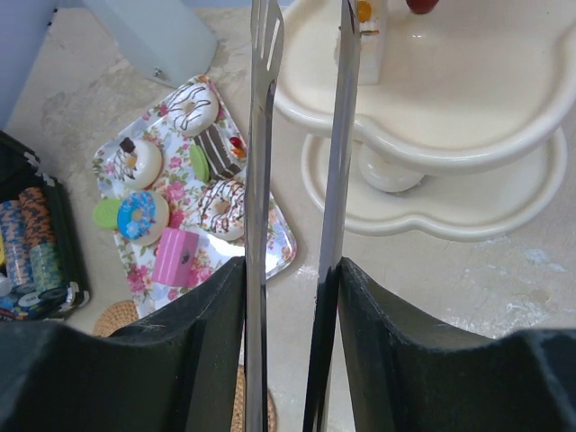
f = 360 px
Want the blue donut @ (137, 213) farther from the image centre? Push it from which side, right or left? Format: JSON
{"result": "right"}
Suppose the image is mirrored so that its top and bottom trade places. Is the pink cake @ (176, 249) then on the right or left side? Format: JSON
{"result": "left"}
